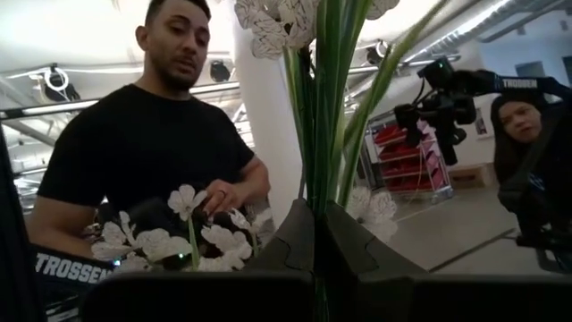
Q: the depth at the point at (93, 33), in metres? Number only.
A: 3.1
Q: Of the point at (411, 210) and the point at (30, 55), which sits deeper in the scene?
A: point at (411, 210)
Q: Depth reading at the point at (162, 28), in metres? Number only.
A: 0.7
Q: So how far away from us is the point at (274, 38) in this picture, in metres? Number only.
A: 0.1
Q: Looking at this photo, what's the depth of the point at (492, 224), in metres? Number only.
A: 3.2
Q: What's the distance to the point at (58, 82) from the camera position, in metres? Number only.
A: 3.5
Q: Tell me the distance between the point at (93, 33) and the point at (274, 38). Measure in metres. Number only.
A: 3.9
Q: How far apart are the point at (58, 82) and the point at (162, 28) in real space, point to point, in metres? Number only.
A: 3.8
